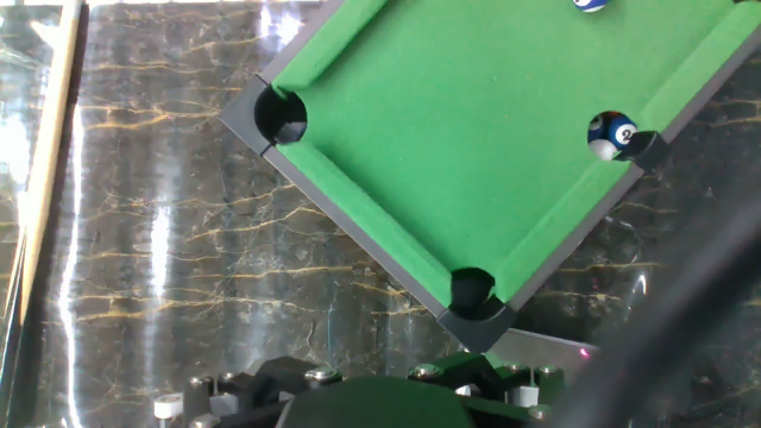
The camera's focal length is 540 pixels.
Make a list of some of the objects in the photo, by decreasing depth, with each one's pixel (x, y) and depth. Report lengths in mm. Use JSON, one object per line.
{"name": "wooden cue stick", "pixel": [36, 212], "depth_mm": 417}
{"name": "blue striped billiard ball", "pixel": [621, 130], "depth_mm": 395}
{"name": "blue striped billiard ball", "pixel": [595, 131], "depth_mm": 392}
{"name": "green mini pool table", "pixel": [469, 146], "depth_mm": 369}

